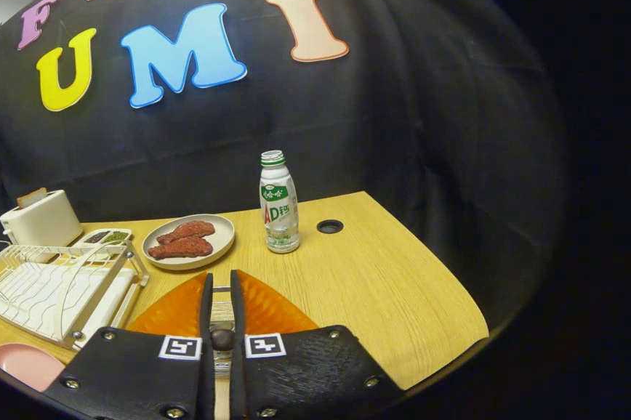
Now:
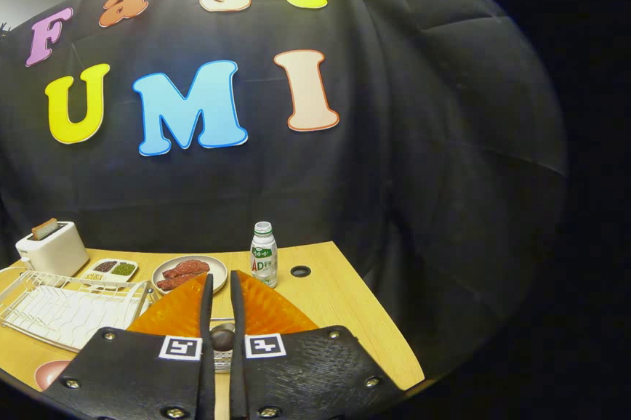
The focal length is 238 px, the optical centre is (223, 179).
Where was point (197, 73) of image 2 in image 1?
[185, 19]
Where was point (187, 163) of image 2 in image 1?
[182, 109]
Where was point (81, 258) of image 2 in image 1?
[73, 231]
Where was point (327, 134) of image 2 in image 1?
[337, 64]
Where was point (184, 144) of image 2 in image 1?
[177, 88]
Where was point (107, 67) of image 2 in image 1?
[94, 30]
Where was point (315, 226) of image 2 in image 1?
[341, 169]
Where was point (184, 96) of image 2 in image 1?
[173, 41]
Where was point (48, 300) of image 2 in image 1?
[29, 277]
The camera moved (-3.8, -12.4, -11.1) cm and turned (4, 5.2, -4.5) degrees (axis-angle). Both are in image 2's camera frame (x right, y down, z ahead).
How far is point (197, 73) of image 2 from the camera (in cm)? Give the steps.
Same point in image 1: (185, 19)
Lens distortion: too large to triangulate
Depth ≈ 66.3 cm
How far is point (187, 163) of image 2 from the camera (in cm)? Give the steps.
Same point in image 1: (182, 109)
Lens distortion: too large to triangulate
Depth ≈ 71.5 cm
